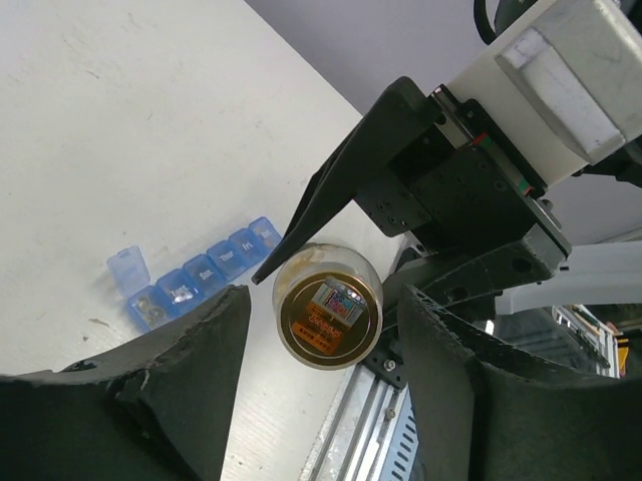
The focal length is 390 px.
The remaining forward travel before the fingers are even with the containers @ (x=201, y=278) is 128 mm.
